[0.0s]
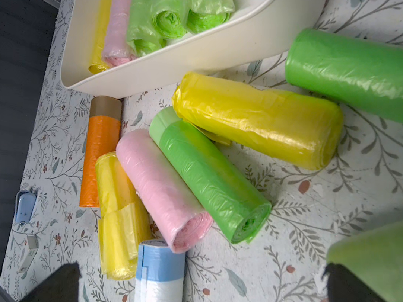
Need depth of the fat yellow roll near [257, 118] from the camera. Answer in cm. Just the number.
19.1
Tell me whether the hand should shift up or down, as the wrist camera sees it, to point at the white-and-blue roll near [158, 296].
down
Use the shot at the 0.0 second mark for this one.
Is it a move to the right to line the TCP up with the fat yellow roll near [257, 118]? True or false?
true
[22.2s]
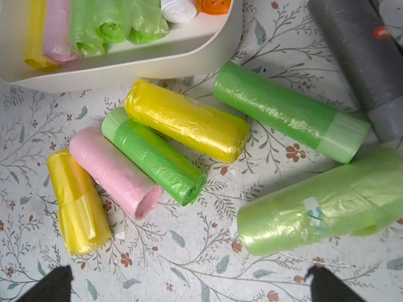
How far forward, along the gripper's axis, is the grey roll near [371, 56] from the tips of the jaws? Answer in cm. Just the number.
15.8
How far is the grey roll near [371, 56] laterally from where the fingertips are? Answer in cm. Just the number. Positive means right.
15.2
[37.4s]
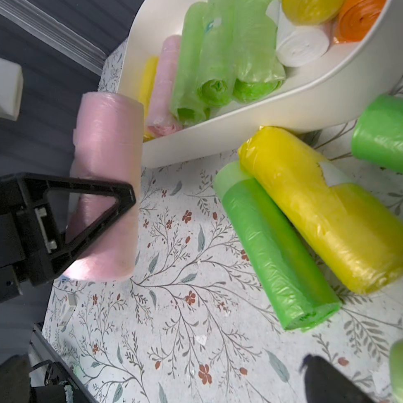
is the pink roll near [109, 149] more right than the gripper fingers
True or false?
false
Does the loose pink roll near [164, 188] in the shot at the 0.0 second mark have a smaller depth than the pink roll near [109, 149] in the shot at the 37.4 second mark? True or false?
false
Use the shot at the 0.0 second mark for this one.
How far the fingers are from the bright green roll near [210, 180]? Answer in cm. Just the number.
11.6
